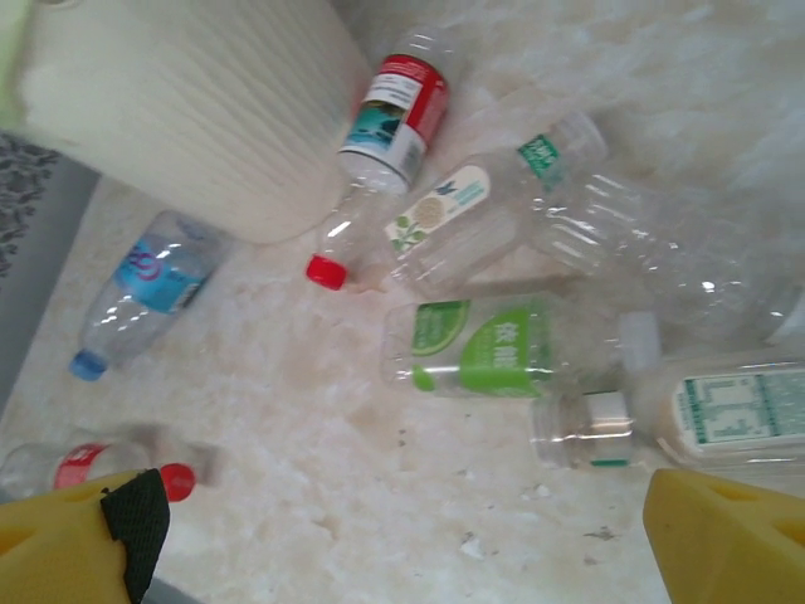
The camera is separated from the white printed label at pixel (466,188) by 13in.
